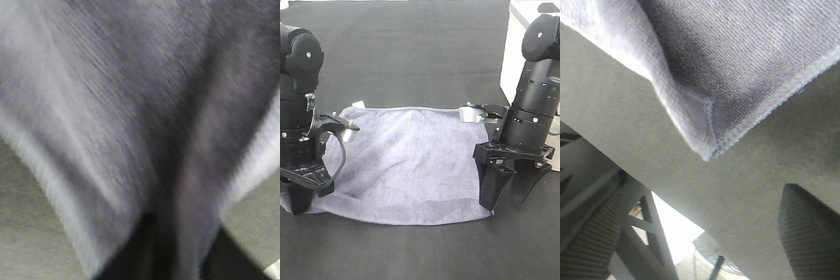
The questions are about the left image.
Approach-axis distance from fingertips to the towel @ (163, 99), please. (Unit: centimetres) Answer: 2.3
